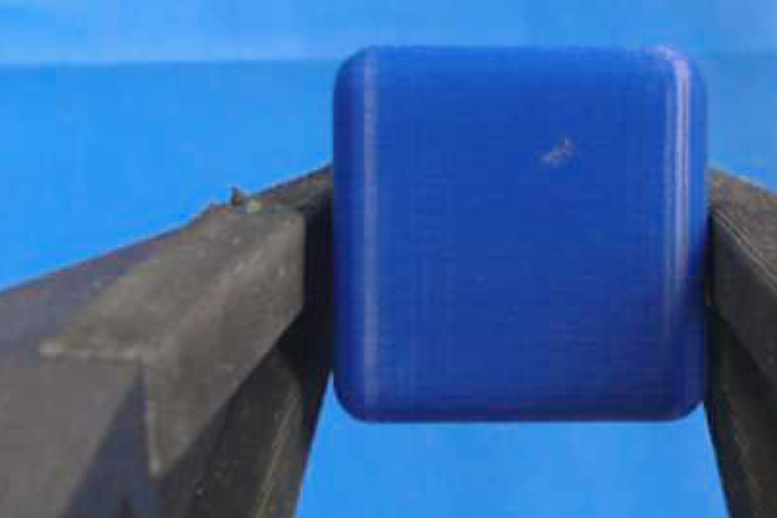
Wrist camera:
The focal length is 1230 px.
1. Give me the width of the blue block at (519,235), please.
1.6 inches
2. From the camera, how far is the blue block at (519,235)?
5.3 inches
